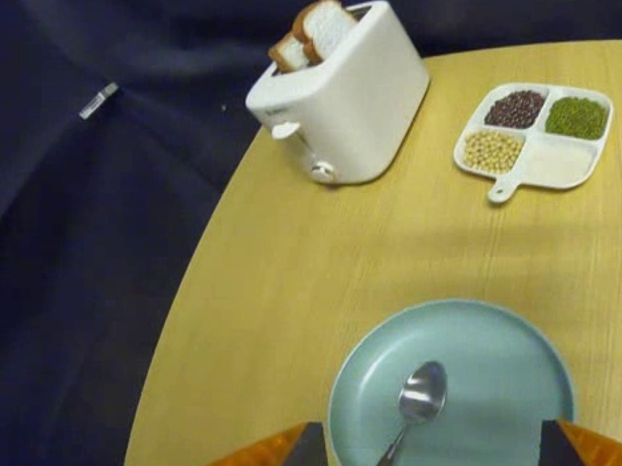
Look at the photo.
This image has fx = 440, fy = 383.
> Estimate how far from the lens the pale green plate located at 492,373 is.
~11.8 inches
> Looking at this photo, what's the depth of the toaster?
~17.7 inches
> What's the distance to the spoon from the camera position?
~11.9 inches
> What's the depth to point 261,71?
~32.2 inches
